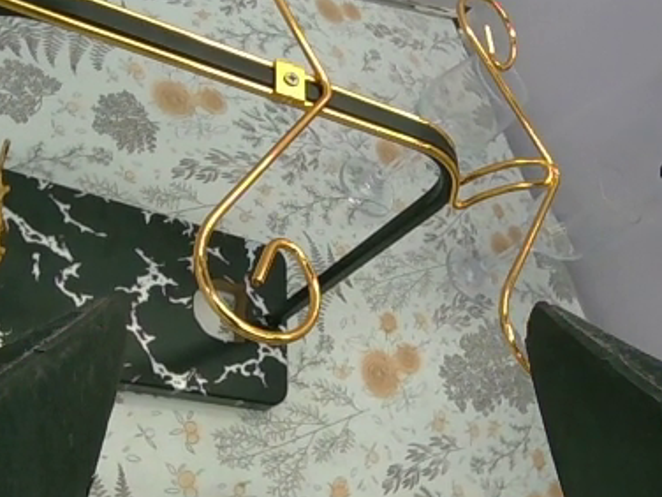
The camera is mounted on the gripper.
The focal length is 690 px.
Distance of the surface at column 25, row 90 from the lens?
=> roughly 0.542 m
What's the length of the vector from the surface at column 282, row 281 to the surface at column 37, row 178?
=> roughly 0.210 m
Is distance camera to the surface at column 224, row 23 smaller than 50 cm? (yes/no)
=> no
